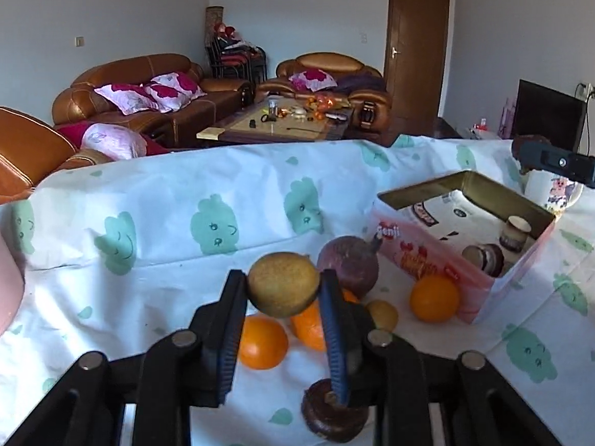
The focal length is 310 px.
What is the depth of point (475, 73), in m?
2.93
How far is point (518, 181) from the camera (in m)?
0.42
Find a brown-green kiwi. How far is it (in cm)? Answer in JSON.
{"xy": [283, 284], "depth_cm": 10.7}
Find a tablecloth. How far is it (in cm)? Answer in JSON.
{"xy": [187, 219], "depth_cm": 28.6}
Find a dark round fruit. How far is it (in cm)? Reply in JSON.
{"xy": [334, 412], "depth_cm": 13.0}
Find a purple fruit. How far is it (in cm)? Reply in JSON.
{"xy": [349, 266], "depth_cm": 21.6}
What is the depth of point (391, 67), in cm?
393.6
